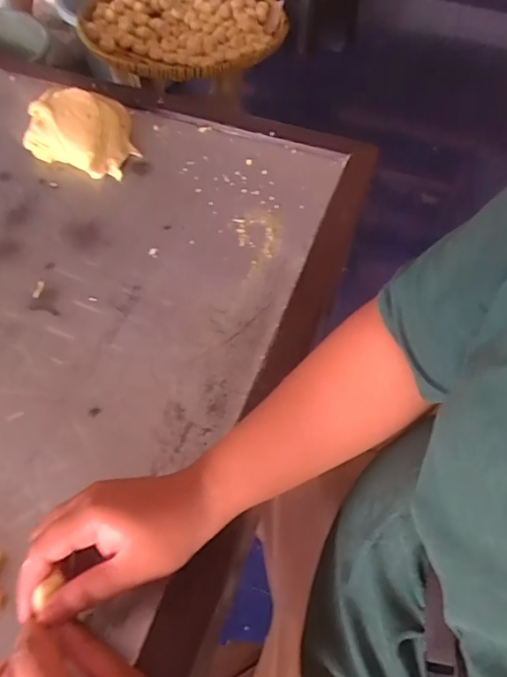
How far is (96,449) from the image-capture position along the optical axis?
0.445 metres

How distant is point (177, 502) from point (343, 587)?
0.124 meters

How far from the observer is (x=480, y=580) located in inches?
8.57

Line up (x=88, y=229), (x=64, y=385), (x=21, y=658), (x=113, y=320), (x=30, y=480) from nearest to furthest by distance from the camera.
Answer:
(x=21, y=658), (x=30, y=480), (x=64, y=385), (x=113, y=320), (x=88, y=229)

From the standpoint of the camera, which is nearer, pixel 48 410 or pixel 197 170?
pixel 48 410

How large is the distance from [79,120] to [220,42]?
875 millimetres

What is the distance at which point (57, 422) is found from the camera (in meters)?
0.456

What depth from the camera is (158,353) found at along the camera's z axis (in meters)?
0.511

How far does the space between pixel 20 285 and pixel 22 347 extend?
0.082 meters

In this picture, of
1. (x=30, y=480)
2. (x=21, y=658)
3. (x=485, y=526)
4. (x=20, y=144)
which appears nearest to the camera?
(x=485, y=526)

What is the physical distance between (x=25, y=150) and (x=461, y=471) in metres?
0.647

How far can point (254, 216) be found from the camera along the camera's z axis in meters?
0.618

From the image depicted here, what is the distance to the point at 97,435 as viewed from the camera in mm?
453

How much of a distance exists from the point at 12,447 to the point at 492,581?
381 mm

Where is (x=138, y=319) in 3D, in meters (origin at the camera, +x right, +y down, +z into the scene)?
(-0.120, -0.020, 0.533)

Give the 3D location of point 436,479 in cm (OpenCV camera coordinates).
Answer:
(9.0, 6.9, 25.1)

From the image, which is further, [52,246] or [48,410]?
[52,246]

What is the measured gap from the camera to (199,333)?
523 mm

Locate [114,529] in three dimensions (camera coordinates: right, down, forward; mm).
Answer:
(-91, 126, 337)

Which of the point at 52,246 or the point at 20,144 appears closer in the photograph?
the point at 52,246

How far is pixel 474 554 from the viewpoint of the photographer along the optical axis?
22.1cm

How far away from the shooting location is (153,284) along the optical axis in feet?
1.818

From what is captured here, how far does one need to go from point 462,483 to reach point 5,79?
82.3 cm
